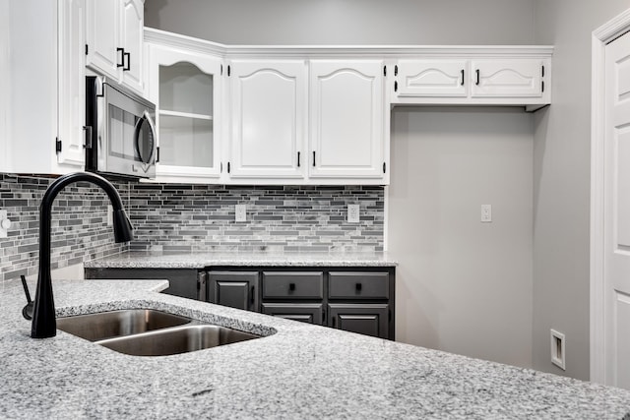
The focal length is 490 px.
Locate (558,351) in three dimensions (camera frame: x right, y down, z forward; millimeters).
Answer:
(1450, 843, 2934)

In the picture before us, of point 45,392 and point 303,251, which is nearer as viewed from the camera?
point 45,392

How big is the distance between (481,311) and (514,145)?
3.71ft

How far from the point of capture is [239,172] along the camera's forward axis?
2969 mm

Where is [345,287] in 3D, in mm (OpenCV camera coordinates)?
(163, 423, 2680)

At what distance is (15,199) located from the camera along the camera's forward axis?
2.00 m

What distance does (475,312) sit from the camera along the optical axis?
10.8 feet

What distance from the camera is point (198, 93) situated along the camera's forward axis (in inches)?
117

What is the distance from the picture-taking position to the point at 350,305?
2678 mm

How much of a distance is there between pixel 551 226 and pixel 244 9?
241 centimetres

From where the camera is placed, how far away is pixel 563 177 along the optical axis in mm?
2848

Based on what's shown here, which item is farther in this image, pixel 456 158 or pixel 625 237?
pixel 456 158

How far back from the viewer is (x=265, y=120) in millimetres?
2965

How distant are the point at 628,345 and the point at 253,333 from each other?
1.94 meters

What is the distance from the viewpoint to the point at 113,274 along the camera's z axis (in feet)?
8.63

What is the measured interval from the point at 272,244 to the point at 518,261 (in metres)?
1.64

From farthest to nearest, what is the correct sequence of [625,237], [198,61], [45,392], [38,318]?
[198,61], [625,237], [38,318], [45,392]

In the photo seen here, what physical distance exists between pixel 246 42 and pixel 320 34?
0.50 metres

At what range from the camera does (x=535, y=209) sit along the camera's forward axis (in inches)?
128

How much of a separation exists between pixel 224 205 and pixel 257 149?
535 millimetres

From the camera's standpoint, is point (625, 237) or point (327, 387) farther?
point (625, 237)

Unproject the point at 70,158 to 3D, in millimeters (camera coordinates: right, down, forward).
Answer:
(-920, -192, 1854)

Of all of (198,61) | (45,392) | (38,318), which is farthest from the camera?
(198,61)
